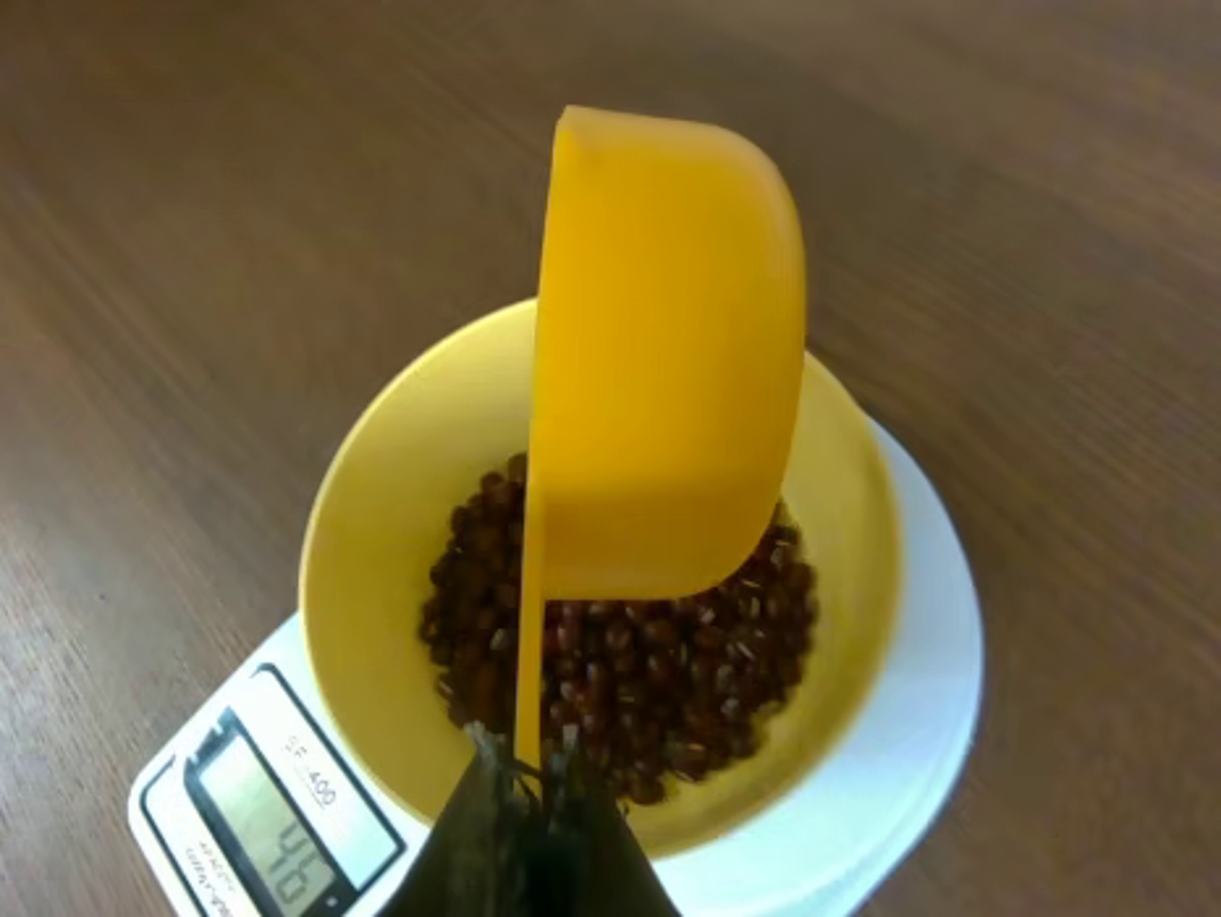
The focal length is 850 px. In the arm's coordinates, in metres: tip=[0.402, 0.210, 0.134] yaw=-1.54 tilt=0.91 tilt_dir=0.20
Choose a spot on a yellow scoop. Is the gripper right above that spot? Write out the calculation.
Yellow scoop: pixel (669, 344)
Going straight down, the gripper lands at: (659, 847)
Offset right in the picture ≈ 0.018 m
Offset up in the picture ≈ 0.051 m
Picture right, in the arm's axes = (cos(yaw), sin(yaw)) = (cos(-1.54), sin(-1.54)) = (0.031, -1.000)
Picture up, in the arm's axes = (-sin(yaw), cos(yaw)) = (1.000, 0.031)
Move = offset right · picture right + offset up · picture up = 0.018 · (0.031, -1.000) + 0.051 · (1.000, 0.031) = (0.052, -0.016) m
Goal = tip + move = (0.402, 0.210) + (0.052, -0.016) = (0.454, 0.194) m
Length of the move = √(0.052² + (-0.016)²) = 0.054 m
Lined up (within 0.02 m)? 0.054 ≥ 0.02, so no
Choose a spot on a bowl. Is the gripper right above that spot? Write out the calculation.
Bowl: pixel (436, 433)
Going straight down, the gripper lands at: (659, 847)
Offset right in the picture ≈ -0.042 m
Offset up in the picture ≈ 0.087 m
Picture right, in the arm's axes = (cos(yaw), sin(yaw)) = (cos(-1.54), sin(-1.54)) = (0.031, -1.000)
Picture up, in the arm's axes = (-sin(yaw), cos(yaw)) = (1.000, 0.031)
Move = offset right · picture right + offset up · picture up = -0.042 · (0.031, -1.000) + 0.087 · (1.000, 0.031) = (0.086, 0.045) m
Goal = tip + move = (0.402, 0.210) + (0.086, 0.045) = (0.488, 0.255) m
Length of the move = √(0.086² + 0.045²) = 0.097 m
Lined up (within 0.02 m)? 0.097 ≥ 0.02, so no
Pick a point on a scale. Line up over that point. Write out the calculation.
Scale: pixel (279, 847)
Going straight down, the gripper lands at: (659, 847)
Offset right in the picture ≈ -0.098 m
Offset up in the picture ≈ -0.001 m
Picture right, in the arm's axes = (cos(yaw), sin(yaw)) = (cos(-1.54), sin(-1.54)) = (0.031, -1.000)
Picture up, in the arm's axes = (-sin(yaw), cos(yaw)) = (1.000, 0.031)
Move = offset right · picture right + offset up · picture up = -0.098 · (0.031, -1.000) + (-0.001) · (1.000, 0.031) = (-0.004, 0.098) m
Goal = tip + move = (0.402, 0.210) + (-0.004, 0.098) = (0.398, 0.308) m
Length of the move = √((-0.004)² + 0.098²) = 0.098 m
Already lined up (within 0.02 m)? 0.098 ≥ 0.02, so no
